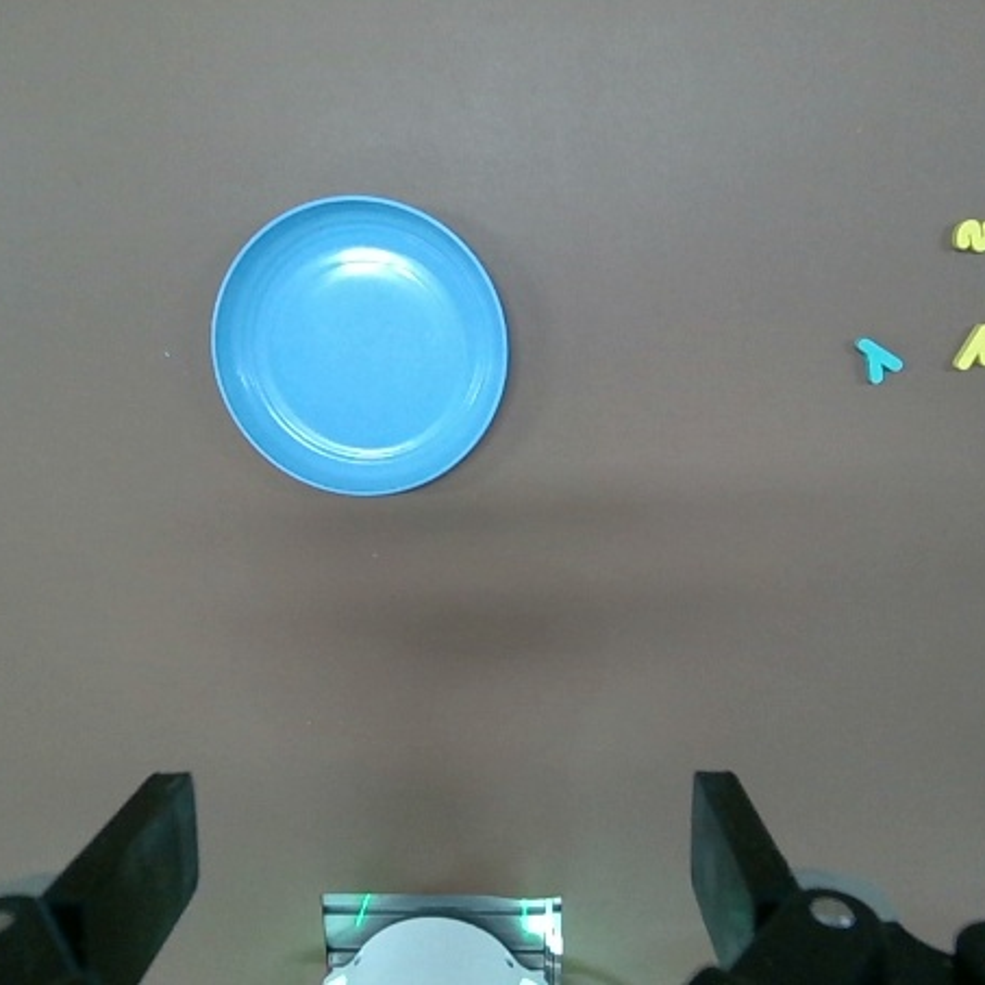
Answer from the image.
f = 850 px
**Give your best guess for how wide the blue plate is. I need it in inches. No need to be exact. Say it as you would aloud.**
eight inches

